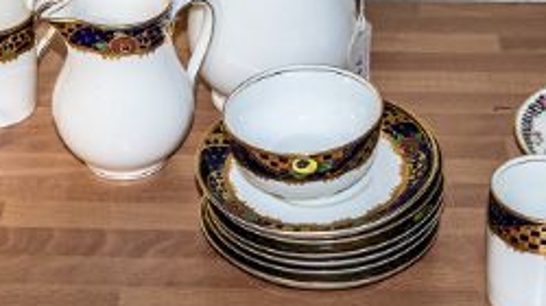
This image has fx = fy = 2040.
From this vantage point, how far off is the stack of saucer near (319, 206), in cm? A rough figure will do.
102 centimetres, roughly.

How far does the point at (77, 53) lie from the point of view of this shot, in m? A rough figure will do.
Roughly 1.06 metres.

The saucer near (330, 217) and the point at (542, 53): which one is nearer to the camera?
the saucer near (330, 217)

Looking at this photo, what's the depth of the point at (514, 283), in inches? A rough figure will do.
Looks like 39 inches.

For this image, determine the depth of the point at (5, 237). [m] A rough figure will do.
1.05 metres or so.

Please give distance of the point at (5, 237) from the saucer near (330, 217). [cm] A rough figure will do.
Around 17 centimetres, point to point.

